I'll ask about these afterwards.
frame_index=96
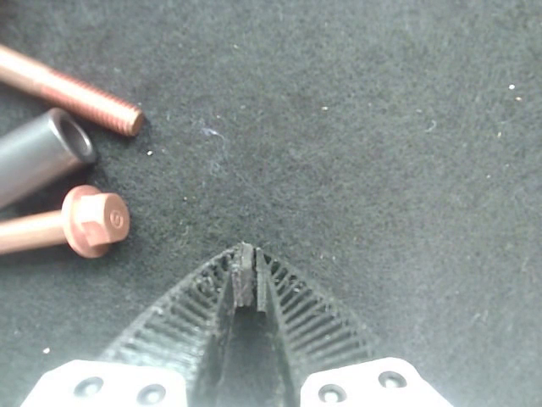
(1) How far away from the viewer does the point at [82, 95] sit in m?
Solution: The camera sees the point at [82, 95] at a depth of 0.129 m.
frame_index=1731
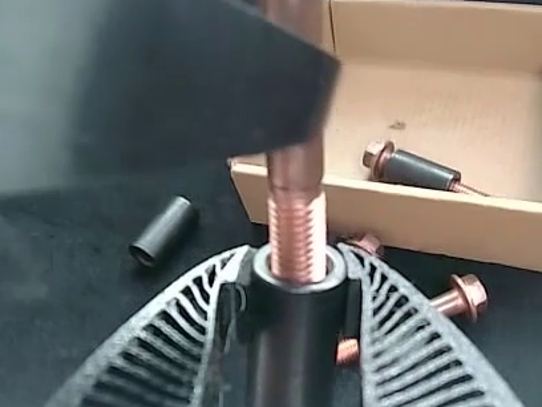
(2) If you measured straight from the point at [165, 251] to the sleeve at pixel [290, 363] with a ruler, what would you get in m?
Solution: The direct distance between the point at [165, 251] and the sleeve at pixel [290, 363] works out to 0.207 m.
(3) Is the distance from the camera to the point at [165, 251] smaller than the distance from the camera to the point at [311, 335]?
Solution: No
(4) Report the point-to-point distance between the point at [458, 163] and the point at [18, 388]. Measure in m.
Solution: Measured point to point, the point at [458, 163] and the point at [18, 388] are 0.248 m apart.
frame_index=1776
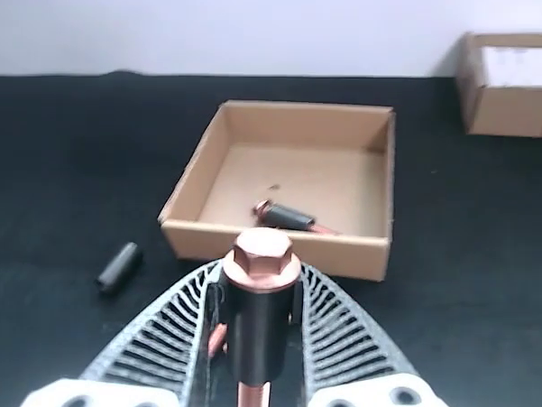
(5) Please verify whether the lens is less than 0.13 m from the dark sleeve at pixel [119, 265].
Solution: No
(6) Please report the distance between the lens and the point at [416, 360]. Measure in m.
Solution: In camera coordinates, the point at [416, 360] has a depth of 0.254 m.
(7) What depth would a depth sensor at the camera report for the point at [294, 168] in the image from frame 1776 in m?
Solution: The distance from the camera to the point at [294, 168] in the image from frame 1776 is 0.399 m.
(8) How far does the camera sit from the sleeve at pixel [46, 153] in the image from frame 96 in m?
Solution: The z-distance from the camera to the sleeve at pixel [46, 153] in the image from frame 96 is 0.120 m.
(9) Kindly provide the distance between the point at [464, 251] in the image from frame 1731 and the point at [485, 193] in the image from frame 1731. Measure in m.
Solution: Going straight from the point at [464, 251] in the image from frame 1731 to the point at [485, 193] in the image from frame 1731 covers 0.045 m.
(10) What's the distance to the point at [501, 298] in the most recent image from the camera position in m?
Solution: Along the camera's viewing axis, the point at [501, 298] in the most recent image is 0.278 m out.
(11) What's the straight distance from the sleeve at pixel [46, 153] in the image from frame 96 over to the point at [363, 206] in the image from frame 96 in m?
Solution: The actual distance between the sleeve at pixel [46, 153] in the image from frame 96 and the point at [363, 206] in the image from frame 96 is close to 0.108 m.
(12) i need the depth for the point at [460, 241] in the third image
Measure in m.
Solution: In camera coordinates, the point at [460, 241] in the third image has a depth of 0.316 m.
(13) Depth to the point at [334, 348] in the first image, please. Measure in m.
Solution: The point at [334, 348] in the first image sits 0.095 m from the camera.
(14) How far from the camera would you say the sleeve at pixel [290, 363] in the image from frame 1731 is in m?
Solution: The distance between the lens and the sleeve at pixel [290, 363] in the image from frame 1731 is 0.123 m.
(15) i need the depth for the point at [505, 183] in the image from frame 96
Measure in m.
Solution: The point at [505, 183] in the image from frame 96 lies at roughly 0.138 m from the camera.
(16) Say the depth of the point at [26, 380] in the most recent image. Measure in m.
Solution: The distance between the lens and the point at [26, 380] in the most recent image is 0.272 m.
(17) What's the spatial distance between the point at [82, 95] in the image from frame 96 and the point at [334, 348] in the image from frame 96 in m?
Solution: The real-world distance between the point at [82, 95] in the image from frame 96 and the point at [334, 348] in the image from frame 96 is approximately 0.111 m.
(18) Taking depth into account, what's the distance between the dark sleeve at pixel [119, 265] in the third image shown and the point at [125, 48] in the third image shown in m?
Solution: The segment joining the dark sleeve at pixel [119, 265] in the third image shown and the point at [125, 48] in the third image shown has a length of 0.359 m.
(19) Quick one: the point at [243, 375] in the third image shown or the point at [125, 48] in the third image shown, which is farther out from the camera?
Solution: Comparing the point at [243, 375] in the third image shown and the point at [125, 48] in the third image shown, the more distant object is the point at [125, 48] in the third image shown.
